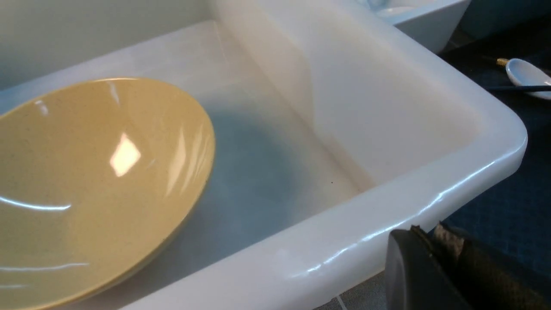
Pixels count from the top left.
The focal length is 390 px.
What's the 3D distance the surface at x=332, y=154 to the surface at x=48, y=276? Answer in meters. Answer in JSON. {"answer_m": 0.264}
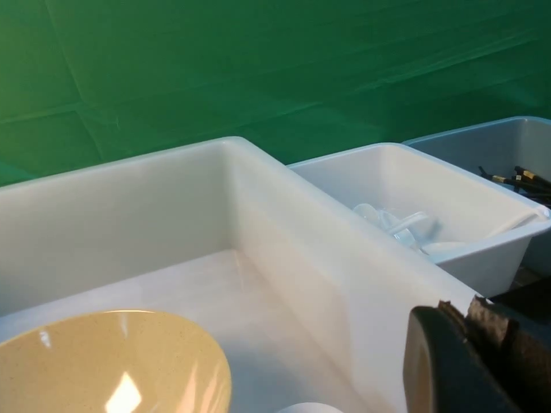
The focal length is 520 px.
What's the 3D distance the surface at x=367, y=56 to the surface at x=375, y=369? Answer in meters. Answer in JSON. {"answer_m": 0.465}
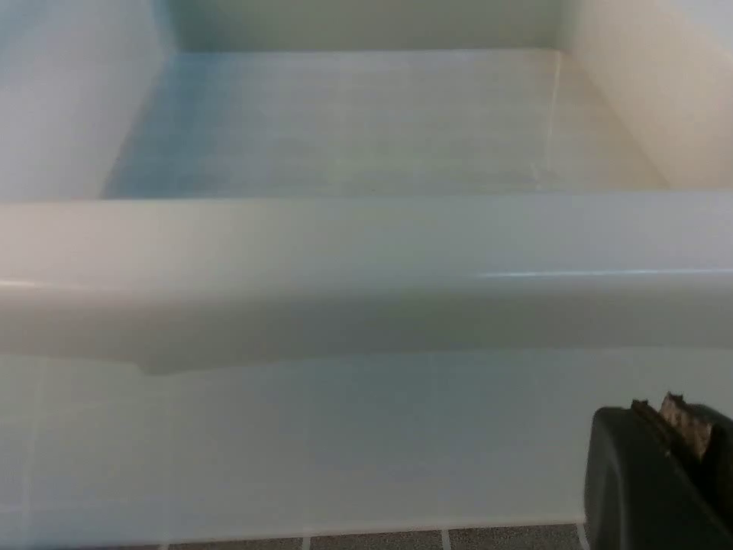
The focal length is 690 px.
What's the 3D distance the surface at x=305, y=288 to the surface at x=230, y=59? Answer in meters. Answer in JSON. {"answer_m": 0.494}
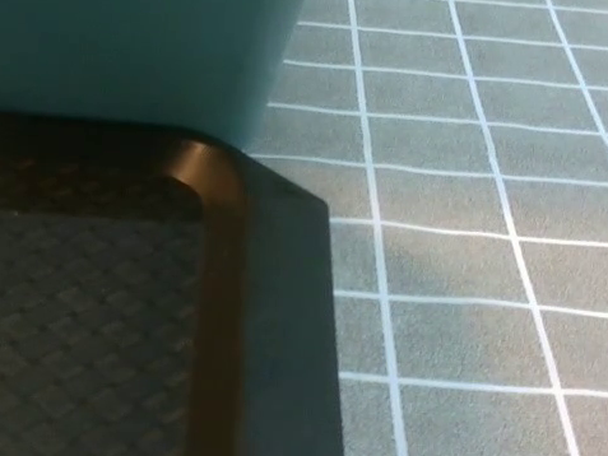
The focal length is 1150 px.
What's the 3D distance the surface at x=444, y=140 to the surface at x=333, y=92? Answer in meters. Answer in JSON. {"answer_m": 0.053}
